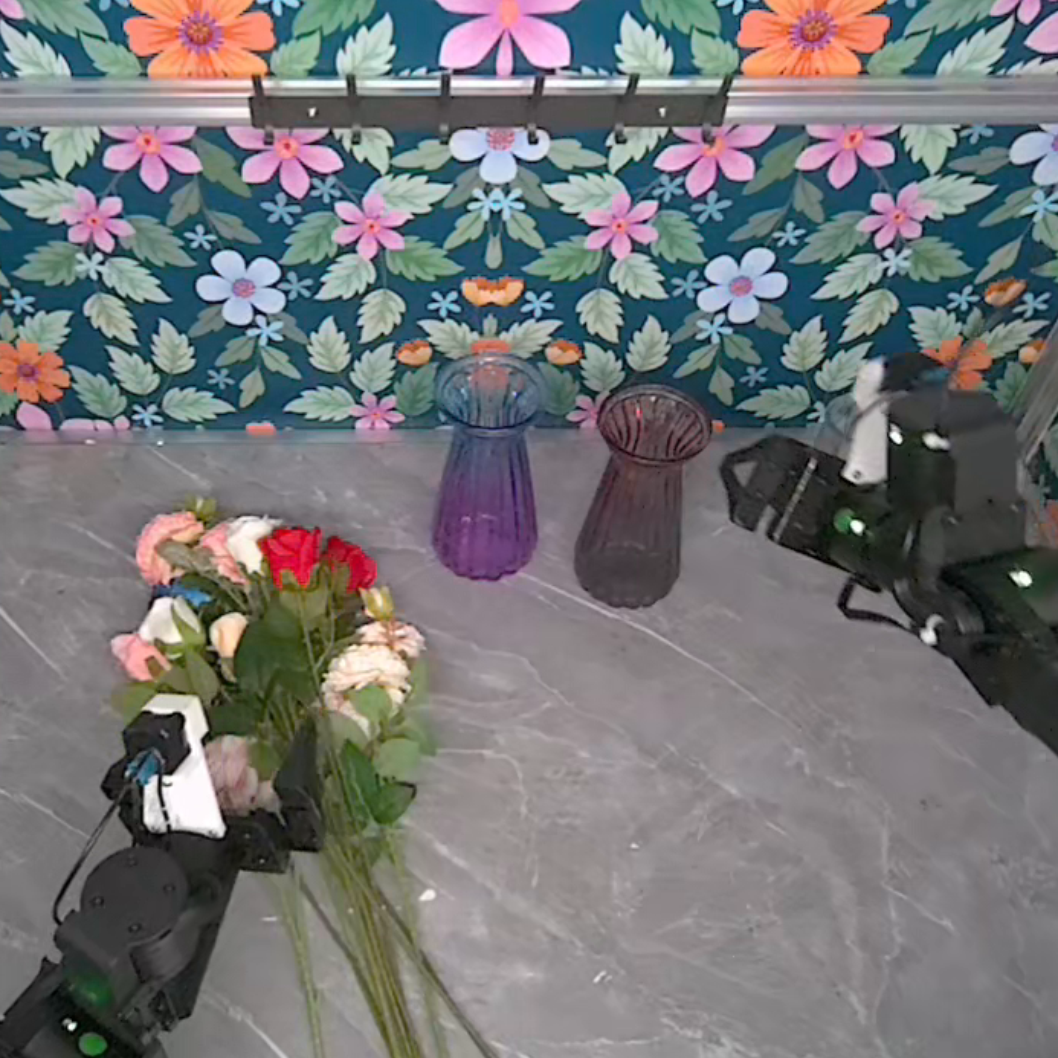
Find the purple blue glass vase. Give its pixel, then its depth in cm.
(484, 487), 99.8 cm
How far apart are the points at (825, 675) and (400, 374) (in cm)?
52.5
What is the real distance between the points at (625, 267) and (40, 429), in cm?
66.3
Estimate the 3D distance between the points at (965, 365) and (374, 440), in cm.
63.6
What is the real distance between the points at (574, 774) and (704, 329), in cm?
48.7
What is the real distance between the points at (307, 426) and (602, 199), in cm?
40.9
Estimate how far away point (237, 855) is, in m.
0.716
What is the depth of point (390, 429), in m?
1.254
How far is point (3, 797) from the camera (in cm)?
95.9
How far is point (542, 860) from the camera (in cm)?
92.1
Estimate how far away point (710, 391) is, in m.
1.220
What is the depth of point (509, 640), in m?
1.068
